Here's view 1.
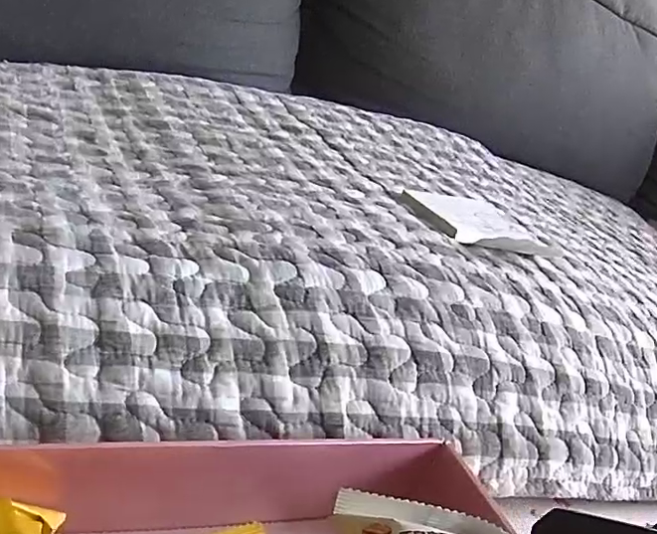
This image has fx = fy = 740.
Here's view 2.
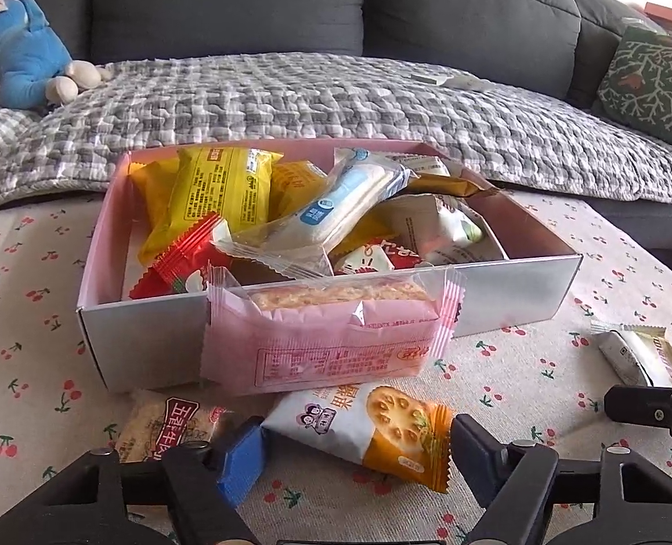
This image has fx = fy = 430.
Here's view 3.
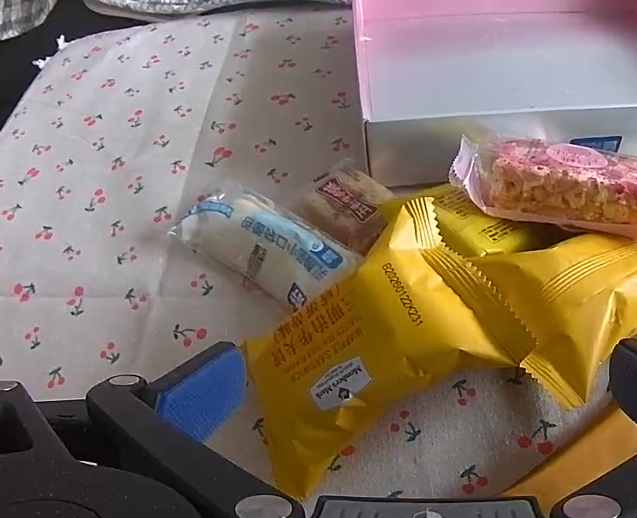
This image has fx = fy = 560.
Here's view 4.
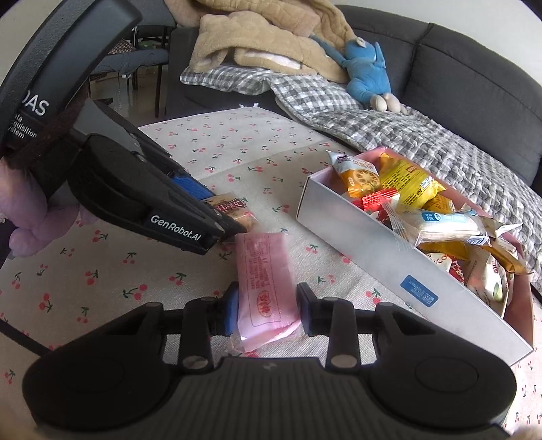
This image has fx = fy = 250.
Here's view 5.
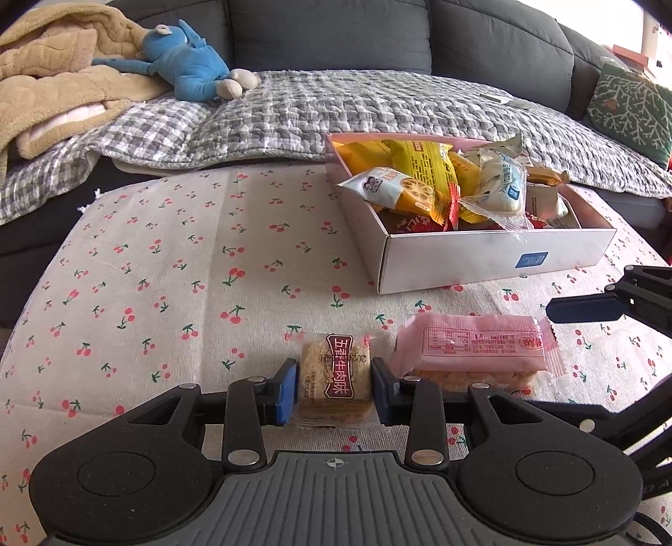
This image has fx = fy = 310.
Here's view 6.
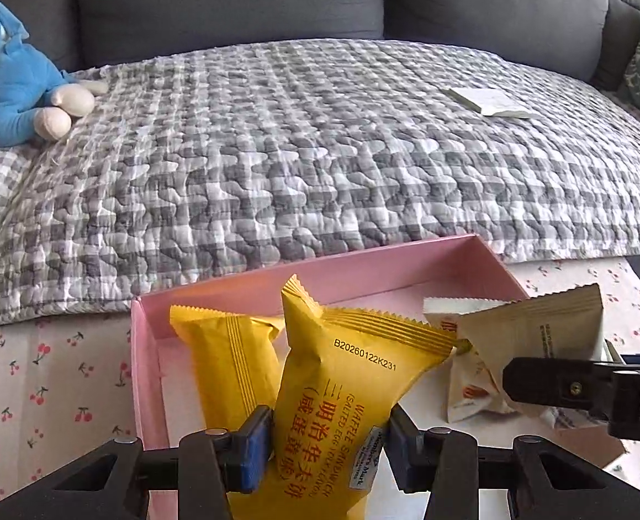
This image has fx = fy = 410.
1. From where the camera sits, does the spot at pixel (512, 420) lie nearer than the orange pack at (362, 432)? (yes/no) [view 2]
no
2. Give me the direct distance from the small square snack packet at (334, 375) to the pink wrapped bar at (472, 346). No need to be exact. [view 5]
3 inches
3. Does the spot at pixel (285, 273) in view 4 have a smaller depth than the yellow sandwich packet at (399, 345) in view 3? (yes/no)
yes
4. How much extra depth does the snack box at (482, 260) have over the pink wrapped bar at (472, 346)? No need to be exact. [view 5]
2 inches
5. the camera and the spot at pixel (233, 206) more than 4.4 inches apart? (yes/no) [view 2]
yes
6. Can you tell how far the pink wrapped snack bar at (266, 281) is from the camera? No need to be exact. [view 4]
5 inches
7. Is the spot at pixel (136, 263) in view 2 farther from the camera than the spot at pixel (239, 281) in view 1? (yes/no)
no
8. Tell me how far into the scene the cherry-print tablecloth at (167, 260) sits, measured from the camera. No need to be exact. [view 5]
9 inches
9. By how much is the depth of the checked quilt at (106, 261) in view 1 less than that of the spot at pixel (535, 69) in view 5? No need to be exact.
13 inches
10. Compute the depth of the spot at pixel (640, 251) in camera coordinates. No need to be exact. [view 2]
14 inches
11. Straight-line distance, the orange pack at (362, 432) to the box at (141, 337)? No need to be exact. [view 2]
4 inches
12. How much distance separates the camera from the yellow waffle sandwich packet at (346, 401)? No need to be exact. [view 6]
5 inches
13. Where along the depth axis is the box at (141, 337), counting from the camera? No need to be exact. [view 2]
6 inches
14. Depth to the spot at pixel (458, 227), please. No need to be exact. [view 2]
9 inches
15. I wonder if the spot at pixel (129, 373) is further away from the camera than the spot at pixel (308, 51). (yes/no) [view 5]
no
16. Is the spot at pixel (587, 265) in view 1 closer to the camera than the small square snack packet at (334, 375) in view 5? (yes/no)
no
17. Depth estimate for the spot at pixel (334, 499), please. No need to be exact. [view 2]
5 inches
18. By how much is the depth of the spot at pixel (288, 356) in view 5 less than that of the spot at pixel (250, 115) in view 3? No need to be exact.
8 inches
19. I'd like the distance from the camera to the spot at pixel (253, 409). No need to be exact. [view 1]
12 inches
